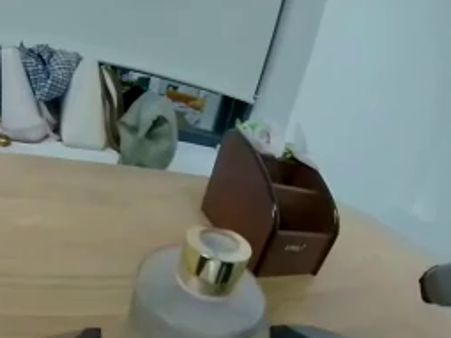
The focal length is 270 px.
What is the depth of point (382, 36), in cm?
87.0
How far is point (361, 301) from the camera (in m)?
0.281
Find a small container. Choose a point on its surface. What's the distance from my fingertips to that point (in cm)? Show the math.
Where the fingertips would meet: pixel (211, 324), depth ≈ 11.0 cm
Small container: pixel (198, 307), depth ≈ 11.1 cm
Ahead = object depth - fingertip depth = 11.1 - 11.0 = 0.1 cm
Right of the fingertips ≈ -0.5 cm
Down from the fingertips ≈ -0.8 cm
Distance = √(ahead² + right² + down²) = √(0.1² + (-0.5)² + (-0.8)²) = 0.9 cm
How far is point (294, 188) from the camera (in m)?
0.293
